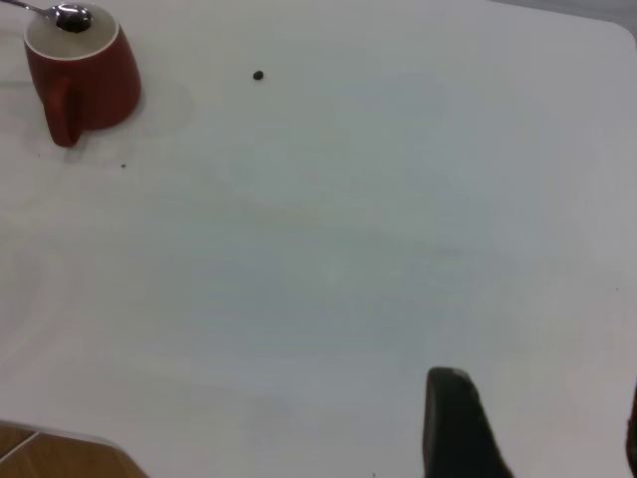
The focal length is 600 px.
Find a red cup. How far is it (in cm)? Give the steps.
Location: (85, 74)
Edge pixels: (35, 87), (132, 54)
Apparent size = sqrt((132 - 35)^2 + (87 - 54)^2) = 102 px
Actual size ≈ 8.9 cm
Depth = focal length * actual size / apparent size = 600 * 8.9 / 102 = 52.4 cm
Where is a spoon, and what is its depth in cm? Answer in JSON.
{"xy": [72, 17], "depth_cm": 53.3}
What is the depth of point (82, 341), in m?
0.468
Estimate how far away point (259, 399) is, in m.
0.449
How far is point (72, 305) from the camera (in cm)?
48.3
